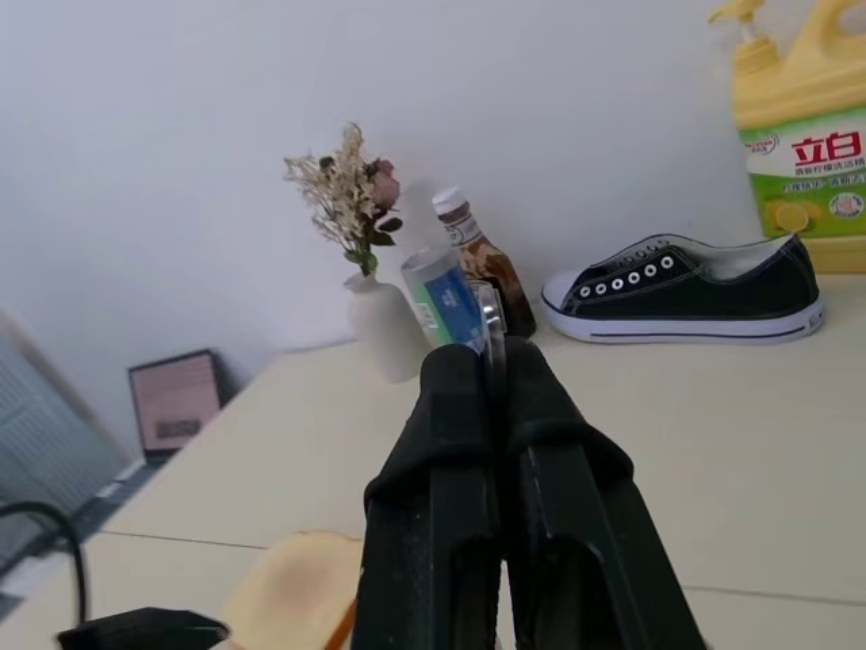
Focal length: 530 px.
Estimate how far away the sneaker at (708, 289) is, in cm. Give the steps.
Actual span ≈ 26.0 cm
Edge pixels: (543, 289), (817, 289)
Span in pixels = 817 - 543 = 274 px
Depth = focal length · actual span / span in pixels = 530 · 26.0 / 274 = 50.3 cm
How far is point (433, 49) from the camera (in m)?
0.59
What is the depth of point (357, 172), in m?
0.59
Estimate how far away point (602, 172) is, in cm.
58.3
